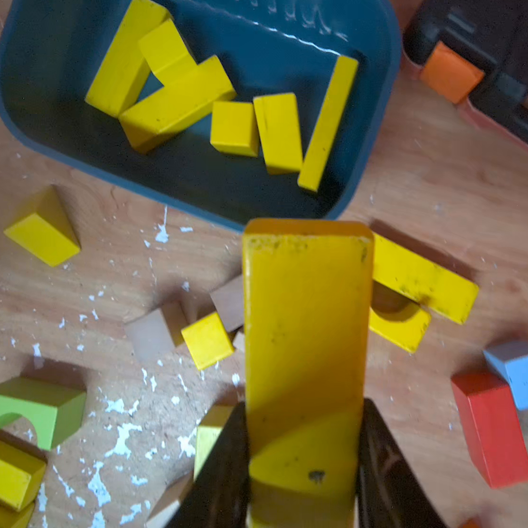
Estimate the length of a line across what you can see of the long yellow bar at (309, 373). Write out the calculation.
Physical size ≈ 2.9 cm
Edge pixels: (245, 373), (364, 373)
Apparent size = 364 - 245 = 119 px
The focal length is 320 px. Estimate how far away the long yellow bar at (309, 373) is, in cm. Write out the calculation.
Distance = focal length × physical size / apparent size = 320 × 2.9 / 119 = 7.8 cm
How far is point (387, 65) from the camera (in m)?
0.190
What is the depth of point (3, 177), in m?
0.275
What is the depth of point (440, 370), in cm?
24.6
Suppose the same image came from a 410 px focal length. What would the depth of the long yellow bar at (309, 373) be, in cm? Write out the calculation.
Distance = focal length × physical size / apparent size = 410 × 2.9 / 119 = 10.0 cm
